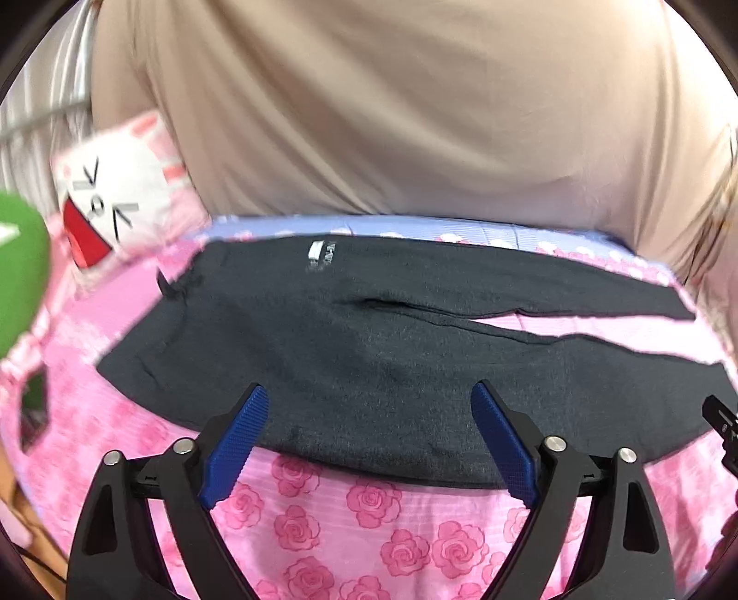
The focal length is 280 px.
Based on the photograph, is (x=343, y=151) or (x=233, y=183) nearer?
(x=343, y=151)

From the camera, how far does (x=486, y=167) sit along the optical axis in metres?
0.370

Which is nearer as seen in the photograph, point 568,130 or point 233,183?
point 568,130

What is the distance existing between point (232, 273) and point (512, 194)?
0.439 m

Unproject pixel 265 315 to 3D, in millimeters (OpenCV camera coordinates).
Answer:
(-104, 5, 269)

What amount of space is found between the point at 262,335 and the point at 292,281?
0.265ft

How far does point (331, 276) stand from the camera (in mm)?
315

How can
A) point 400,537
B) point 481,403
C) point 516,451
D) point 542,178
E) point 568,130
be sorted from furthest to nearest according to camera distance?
point 542,178 → point 568,130 → point 400,537 → point 481,403 → point 516,451

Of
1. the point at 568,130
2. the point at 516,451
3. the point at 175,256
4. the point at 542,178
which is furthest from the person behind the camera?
the point at 175,256

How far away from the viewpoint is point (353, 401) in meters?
0.201

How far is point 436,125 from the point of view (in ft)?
1.104

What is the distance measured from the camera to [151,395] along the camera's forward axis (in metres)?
0.201

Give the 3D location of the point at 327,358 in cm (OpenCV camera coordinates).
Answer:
(-3.5, 4.0, 22.9)

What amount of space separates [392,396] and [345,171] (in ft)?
1.294

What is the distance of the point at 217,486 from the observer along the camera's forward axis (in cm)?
6.0

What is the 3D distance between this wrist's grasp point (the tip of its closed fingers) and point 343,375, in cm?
9.1

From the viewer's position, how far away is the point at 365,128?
36.7 cm

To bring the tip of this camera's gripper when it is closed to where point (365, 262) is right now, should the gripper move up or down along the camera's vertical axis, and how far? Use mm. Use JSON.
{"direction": "up", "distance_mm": 90}

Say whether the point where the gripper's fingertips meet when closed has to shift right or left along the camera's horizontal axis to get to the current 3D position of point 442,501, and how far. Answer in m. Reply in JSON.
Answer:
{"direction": "right", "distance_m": 0.045}

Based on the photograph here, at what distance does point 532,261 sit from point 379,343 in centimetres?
25.3

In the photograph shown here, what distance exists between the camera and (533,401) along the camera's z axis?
18.7 centimetres

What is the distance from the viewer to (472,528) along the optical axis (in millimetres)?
127

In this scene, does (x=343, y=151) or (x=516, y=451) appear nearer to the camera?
(x=516, y=451)

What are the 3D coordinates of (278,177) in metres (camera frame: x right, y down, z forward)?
(-0.175, -0.250, 0.482)

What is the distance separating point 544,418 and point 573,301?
0.175 metres

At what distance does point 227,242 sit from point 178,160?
323mm

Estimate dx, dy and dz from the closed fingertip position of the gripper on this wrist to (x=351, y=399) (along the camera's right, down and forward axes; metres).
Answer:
(-0.014, 0.032, 0.071)
